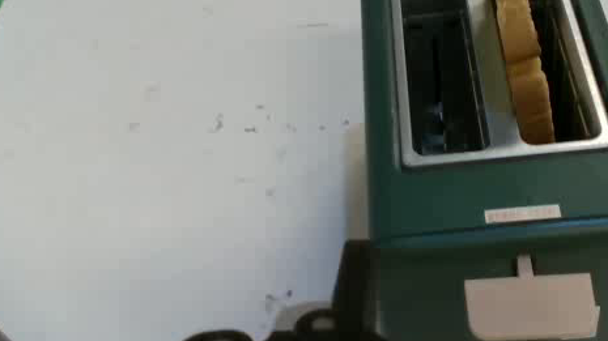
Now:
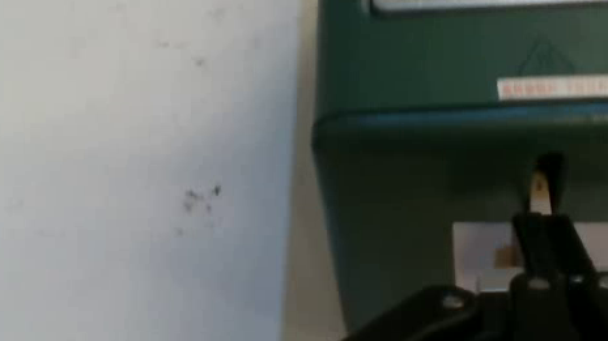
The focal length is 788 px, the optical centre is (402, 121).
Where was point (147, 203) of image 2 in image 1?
[237, 305]
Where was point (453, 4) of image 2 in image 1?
[454, 159]
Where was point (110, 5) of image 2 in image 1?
[198, 152]
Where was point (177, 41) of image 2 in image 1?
[251, 177]
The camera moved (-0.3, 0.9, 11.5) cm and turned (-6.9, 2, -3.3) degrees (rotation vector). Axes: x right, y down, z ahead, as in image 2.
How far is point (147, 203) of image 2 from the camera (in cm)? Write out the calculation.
Match in image 1: (237, 305)
Lens distortion: small
With the camera's turn undone = (237, 305) rotated by (6.9, -2, 3.3) degrees = (204, 198)
Disparity in x = 204 - 147 = 57 px
Pixels from centre = 204 - 402 = -198 px
Depth = (focal length × move right - pixels from centre × move ahead) / disparity = (788 × (-0.3) - (-198) × 11.5) / 57 = (-236.4 - (-2277)) / 57 = 2040.6 / 57 = 35.8 cm
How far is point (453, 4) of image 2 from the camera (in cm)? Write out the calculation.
Match in image 1: (454, 159)
Lens distortion: small
With the camera's turn undone = (454, 159) rotated by (6.9, -2, 3.3) degrees = (427, 66)
Disparity in y = 66 - 4 = 62 px
Pixels from centre = 66 - 121 = -55 px
Depth = (focal length × move down - pixels from centre × move ahead) / disparity = (788 × 0.9 - (-55) × 11.5) / 62 = (709.2 - (-632.5)) / 62 = 1341.7 / 62 = 21.6 cm
